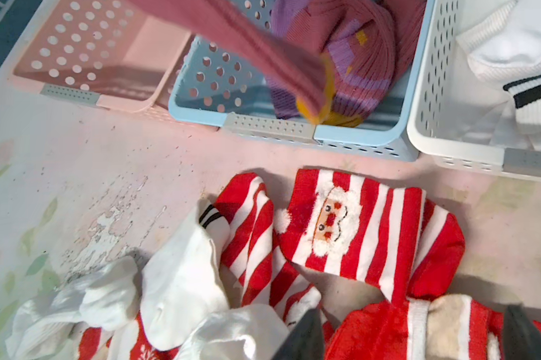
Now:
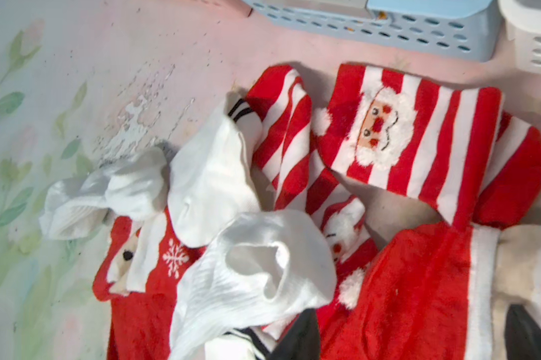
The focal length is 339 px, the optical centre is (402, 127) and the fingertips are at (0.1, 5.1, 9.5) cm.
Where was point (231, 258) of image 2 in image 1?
[204, 355]
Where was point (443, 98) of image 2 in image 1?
[382, 194]
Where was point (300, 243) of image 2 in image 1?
[265, 333]
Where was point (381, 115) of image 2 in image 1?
[333, 211]
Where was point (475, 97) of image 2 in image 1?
[403, 196]
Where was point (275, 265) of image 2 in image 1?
[243, 357]
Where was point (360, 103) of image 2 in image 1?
[315, 202]
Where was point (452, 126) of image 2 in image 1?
[388, 219]
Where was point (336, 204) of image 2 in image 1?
[296, 293]
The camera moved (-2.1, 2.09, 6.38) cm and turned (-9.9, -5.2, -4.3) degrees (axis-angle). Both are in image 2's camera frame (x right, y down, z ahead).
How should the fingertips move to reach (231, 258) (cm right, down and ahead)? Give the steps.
Match in image 1: (204, 355)
Lens distortion: small
Without the rotation = (204, 355) rotated by (9.9, 5.2, 4.3) degrees = (246, 258)
Disparity in x = 246 - 231 = 15 px
Pixels from centre = 246 - 402 = -156 px
Depth = (focal length * move right - pixels from centre * move ahead) / disparity = (339 * (-2.1) - (-156) * 6.38) / 15 = (-711.9 - (-995.28)) / 15 = 283.38 / 15 = 18.9 cm
Right of the camera: about -9.6 cm
Down from the camera: about 6.8 cm
From the fingertips = (right, down, depth) - fingertips = (-9.6, 6.8, 18.9) - (0.1, 5.1, 9.5) = (-9.7, 1.7, 9.4) cm
Between the fingers? no
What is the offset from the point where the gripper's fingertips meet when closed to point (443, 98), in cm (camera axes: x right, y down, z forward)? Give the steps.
Match in image 1: (382, 194)
Lens distortion: small, but non-square pixels can throw off triangulation
Estimated depth: about 23.5 cm
Right of the camera: about 2.8 cm
Down from the camera: about -1.8 cm
From the fingertips = (right, down, depth) - fingertips = (2.8, -1.8, 23.5) - (0.1, 5.1, 9.5) = (2.7, -6.9, 14.0) cm
Between the fingers? no
